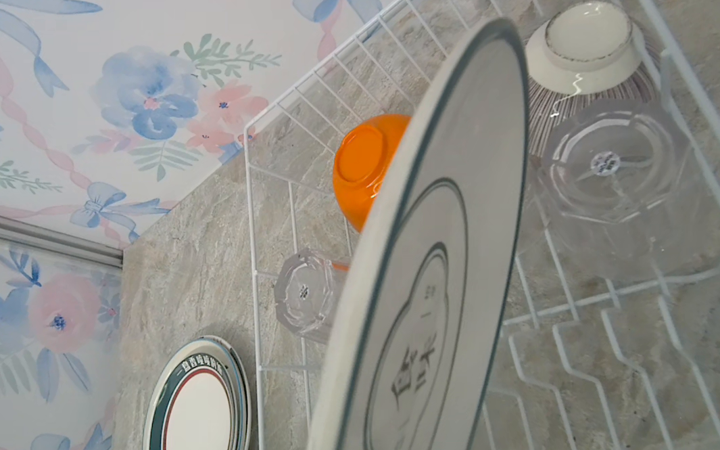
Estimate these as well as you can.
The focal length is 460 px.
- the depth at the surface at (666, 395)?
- Roughly 12.1 inches
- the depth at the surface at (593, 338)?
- Roughly 13.4 inches
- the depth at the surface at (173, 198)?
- Roughly 30.9 inches
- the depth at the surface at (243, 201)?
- Roughly 25.5 inches
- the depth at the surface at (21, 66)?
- Roughly 20.6 inches
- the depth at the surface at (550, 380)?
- Roughly 13.7 inches
